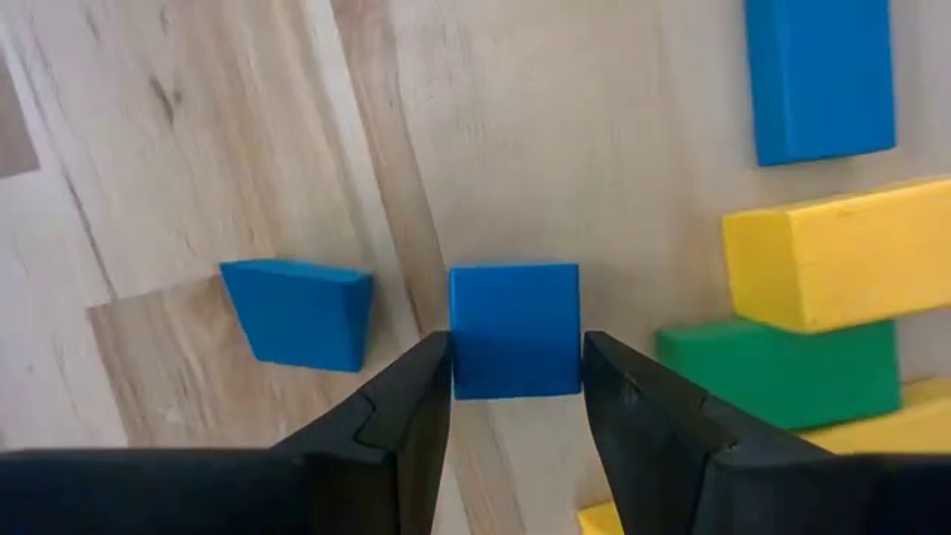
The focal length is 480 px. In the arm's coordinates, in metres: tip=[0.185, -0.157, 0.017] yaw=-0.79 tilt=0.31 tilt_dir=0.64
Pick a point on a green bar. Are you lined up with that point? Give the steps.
Green bar: at (780, 373)
Going straight down, the gripper lands at: (523, 355)
Offset right in the picture ≈ 0.070 m
Offset up in the picture ≈ -0.009 m
Picture right, in the arm's axes = (cos(yaw), sin(yaw)) = (cos(-0.79), sin(-0.79)) = (0.704, -0.710)
Picture up, in the arm's axes = (-sin(yaw), cos(yaw)) = (0.710, 0.704)
Move = offset right * picture right + offset up * picture up = 0.070 * (0.704, -0.710) + (-0.009) * (0.710, 0.704) = (0.043, -0.056) m
Target = tip + move = (0.185, -0.157) + (0.043, -0.056) = (0.228, -0.213) m
Length of the move = sqrt(0.043^2 + (-0.056)^2) = 0.071 m
Lined up (within 0.02 m)? 0.071 >= 0.02, so no
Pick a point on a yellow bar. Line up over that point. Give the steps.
Yellow bar: at (847, 271)
Going straight down, the gripper lands at: (523, 355)
Offset right in the picture ≈ 0.077 m
Offset up in the picture ≈ 0.018 m
Picture right, in the arm's axes = (cos(yaw), sin(yaw)) = (cos(-0.79), sin(-0.79)) = (0.704, -0.710)
Picture up, in the arm's axes = (-sin(yaw), cos(yaw)) = (0.710, 0.704)
Move = offset right * picture right + offset up * picture up = 0.077 * (0.704, -0.710) + 0.018 * (0.710, 0.704) = (0.067, -0.042) m
Target = tip + move = (0.185, -0.157) + (0.067, -0.042) = (0.252, -0.199) m
Length of the move = sqrt(0.067^2 + (-0.042)^2) = 0.079 m
Lined up to begin with (within 0.02 m)? 0.079 >= 0.02, so no
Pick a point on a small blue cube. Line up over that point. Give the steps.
Small blue cube: at (516, 327)
Going straight down, the gripper lands at: (523, 355)
Offset right in the picture ≈ -0.001 m
Offset up in the picture ≈ 0.007 m
Picture right, in the arm's axes = (cos(yaw), sin(yaw)) = (cos(-0.79), sin(-0.79)) = (0.704, -0.710)
Picture up, in the arm's axes = (-sin(yaw), cos(yaw)) = (0.710, 0.704)
Move = offset right * picture right + offset up * picture up = -0.001 * (0.704, -0.710) + 0.007 * (0.710, 0.704) = (0.004, 0.006) m
Target = tip + move = (0.185, -0.157) + (0.004, 0.006) = (0.189, -0.151) m
Length of the move = sqrt(0.004^2 + 0.006^2) = 0.007 m
Lined up to begin with (within 0.02 m)? 0.007 < 0.02, so yes
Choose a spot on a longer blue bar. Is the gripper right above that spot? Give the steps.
Longer blue bar: at (820, 78)
Going straight down, the gripper lands at: (523, 355)
Offset right in the picture ≈ 0.082 m
Offset up in the picture ≈ 0.069 m
Picture right, in the arm's axes = (cos(yaw), sin(yaw)) = (cos(-0.79), sin(-0.79)) = (0.704, -0.710)
Picture up, in the arm's axes = (-sin(yaw), cos(yaw)) = (0.710, 0.704)
Move = offset right * picture right + offset up * picture up = 0.082 * (0.704, -0.710) + 0.069 * (0.710, 0.704) = (0.107, -0.010) m
Target = tip + move = (0.185, -0.157) + (0.107, -0.010) = (0.292, -0.167) m
Length of the move = sqrt(0.107^2 + (-0.010)^2) = 0.107 m
Lined up (within 0.02 m)? 0.107 >= 0.02, so no
